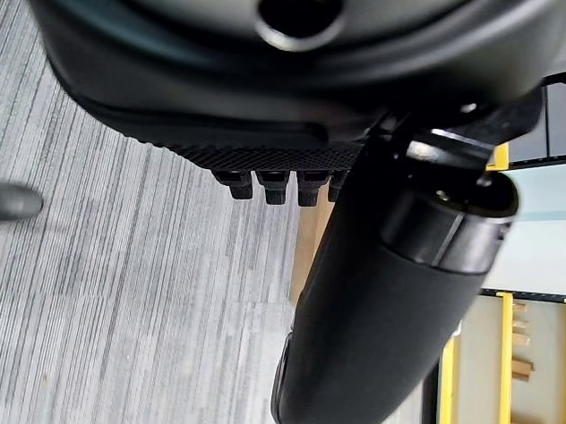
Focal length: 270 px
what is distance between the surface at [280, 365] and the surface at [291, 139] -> About 2.7 in, straight-line.
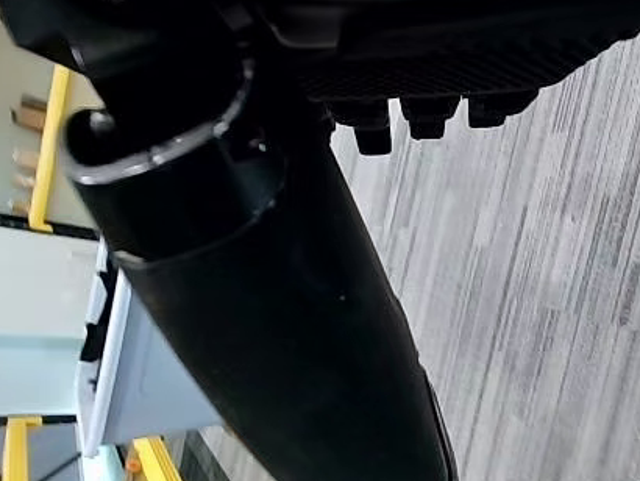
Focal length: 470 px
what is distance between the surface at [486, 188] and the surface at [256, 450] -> About 32.4 in, straight-line.
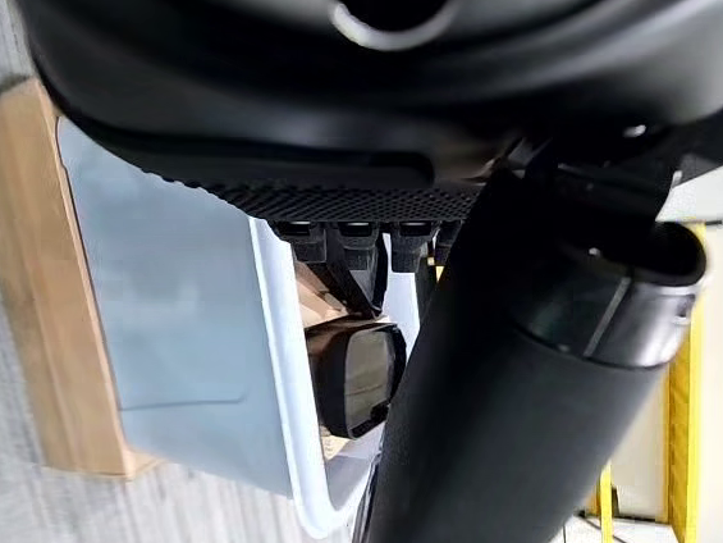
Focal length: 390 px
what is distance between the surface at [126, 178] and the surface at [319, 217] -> About 15.8 in, straight-line.
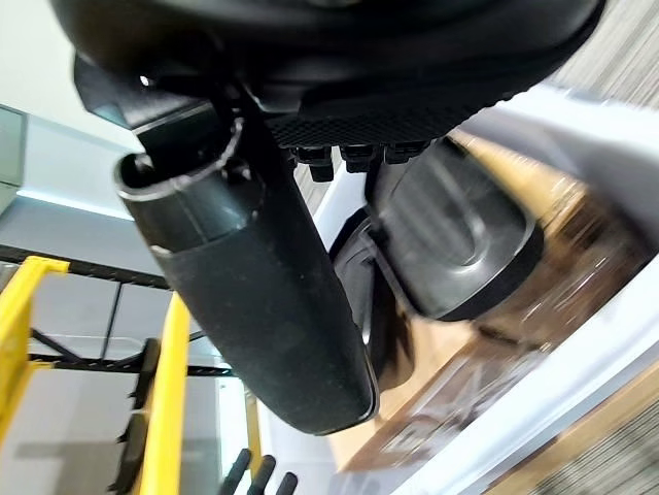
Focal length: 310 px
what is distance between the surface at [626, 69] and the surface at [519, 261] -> About 25.7 in, straight-line.
